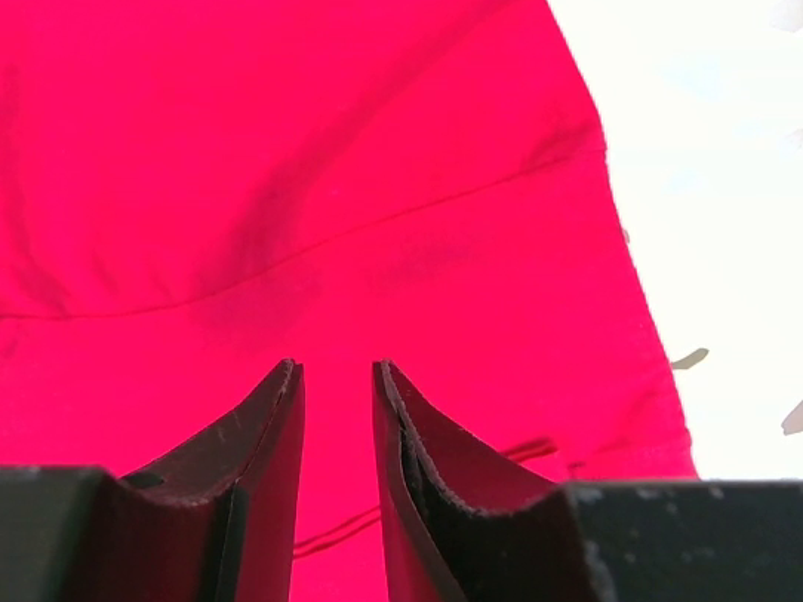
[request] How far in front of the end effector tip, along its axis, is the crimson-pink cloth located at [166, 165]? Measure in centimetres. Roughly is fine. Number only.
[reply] 6
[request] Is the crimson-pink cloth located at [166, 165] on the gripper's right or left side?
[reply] left
